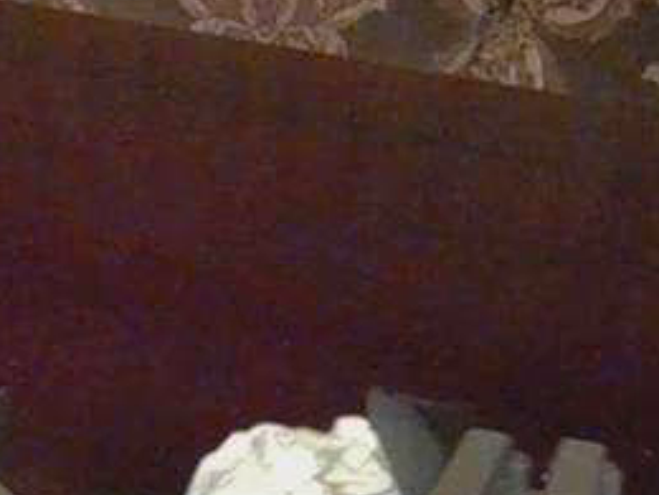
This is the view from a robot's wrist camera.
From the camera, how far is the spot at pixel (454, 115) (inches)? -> Close to 17.2 in.
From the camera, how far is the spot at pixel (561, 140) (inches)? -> Close to 16.8 in.
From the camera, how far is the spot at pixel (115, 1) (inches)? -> Close to 55.1 in.
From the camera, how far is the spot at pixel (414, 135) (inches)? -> Close to 16.4 in.
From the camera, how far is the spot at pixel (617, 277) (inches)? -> Close to 13.7 in.
